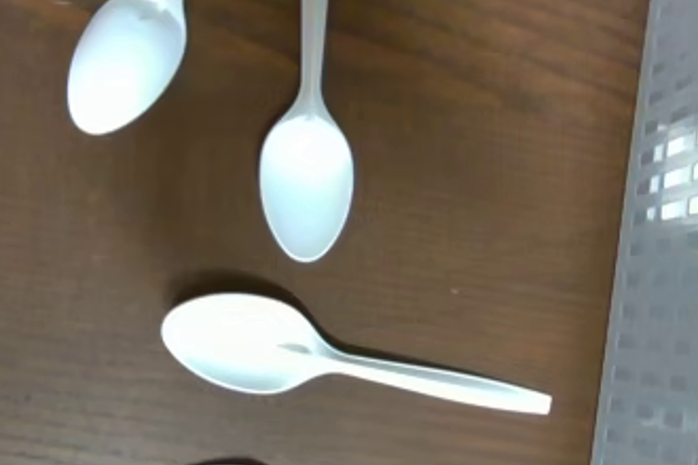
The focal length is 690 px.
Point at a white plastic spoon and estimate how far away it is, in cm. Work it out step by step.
Pixel: (130, 47)
Opposite edges: (106, 3), (184, 36)
Size in the image = sqrt((184 - 106)^2 + (36 - 3)^2) = 85 px
True size ≈ 3.2 cm
Depth = focal length * true size / size in the image = 690 * 3.2 / 85 = 26.0 cm
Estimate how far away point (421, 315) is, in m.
0.292
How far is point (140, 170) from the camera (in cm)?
26.8
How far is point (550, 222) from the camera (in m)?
0.305
